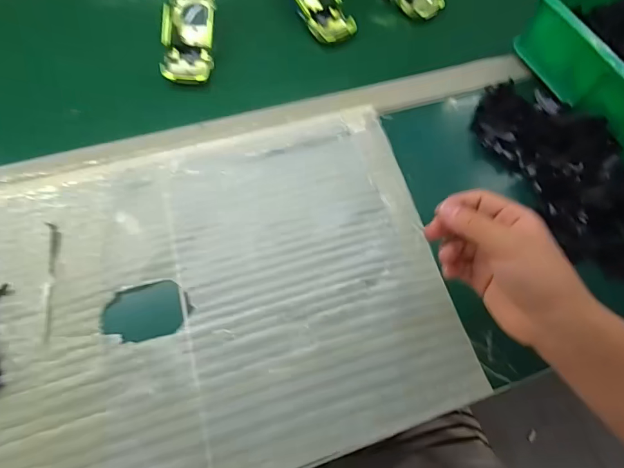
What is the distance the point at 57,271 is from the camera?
0.351 m

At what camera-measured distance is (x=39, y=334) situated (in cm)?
33.1

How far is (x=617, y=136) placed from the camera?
376 millimetres

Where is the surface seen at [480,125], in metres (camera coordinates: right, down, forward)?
(0.187, -0.121, 0.406)

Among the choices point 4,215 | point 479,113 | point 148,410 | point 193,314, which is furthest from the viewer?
point 479,113

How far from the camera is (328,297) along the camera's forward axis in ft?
1.119

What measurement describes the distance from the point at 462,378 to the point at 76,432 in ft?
0.982

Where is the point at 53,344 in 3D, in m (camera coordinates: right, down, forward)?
(-0.209, 0.089, 0.327)

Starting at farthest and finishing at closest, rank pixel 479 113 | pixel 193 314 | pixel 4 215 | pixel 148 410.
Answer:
pixel 479 113, pixel 4 215, pixel 193 314, pixel 148 410

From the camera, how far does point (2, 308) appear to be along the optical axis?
336mm

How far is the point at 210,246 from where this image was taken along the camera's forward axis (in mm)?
363

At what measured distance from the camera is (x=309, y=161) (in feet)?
1.317

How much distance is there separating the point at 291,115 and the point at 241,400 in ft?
0.936

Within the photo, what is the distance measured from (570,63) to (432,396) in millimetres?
376

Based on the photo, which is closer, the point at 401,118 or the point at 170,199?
the point at 170,199

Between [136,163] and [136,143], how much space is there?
2.5 centimetres

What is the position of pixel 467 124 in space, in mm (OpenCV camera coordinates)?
(177, -124, 414)

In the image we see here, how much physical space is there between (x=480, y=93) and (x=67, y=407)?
494 mm

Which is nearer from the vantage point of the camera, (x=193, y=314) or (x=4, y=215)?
(x=193, y=314)

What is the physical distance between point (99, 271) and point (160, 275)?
5.1 centimetres

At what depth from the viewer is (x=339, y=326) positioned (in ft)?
1.082

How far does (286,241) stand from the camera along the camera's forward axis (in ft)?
1.200

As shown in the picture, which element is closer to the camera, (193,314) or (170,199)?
(193,314)
